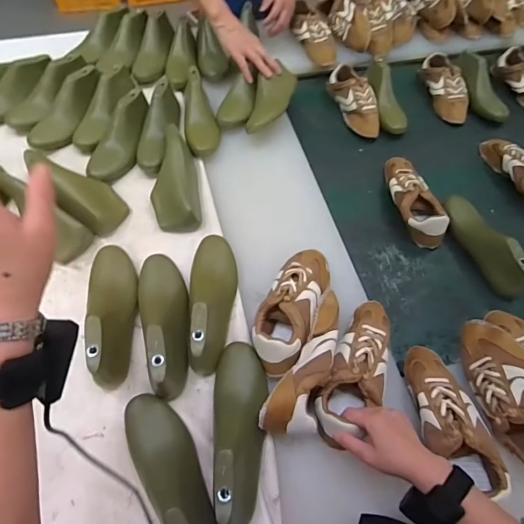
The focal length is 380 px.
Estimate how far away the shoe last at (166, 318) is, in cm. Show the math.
Opposite edges: (163, 254), (163, 399)
Real size across the view ≈ 22.9 cm
Apparent size = 399 - 254 = 145 px
Distance from the camera = focal length × real size / apparent size = 380 × 22.9 / 145 = 60.0 cm
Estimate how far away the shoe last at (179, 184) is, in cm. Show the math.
Opposite edges: (168, 125), (180, 232)
Real size across the view ≈ 21.8 cm
Apparent size = √((180 - 168)² + (232 - 125)²) = 108 px
Distance from the camera = focal length × real size / apparent size = 380 × 21.8 / 108 = 76.7 cm
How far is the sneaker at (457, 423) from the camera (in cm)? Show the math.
Opposite edges: (411, 347), (496, 500)
Real size across the view ≈ 25.6 cm
Apparent size = √((496 - 411)² + (500 - 347)²) = 175 px
Distance from the camera = focal length × real size / apparent size = 380 × 25.6 / 175 = 55.6 cm
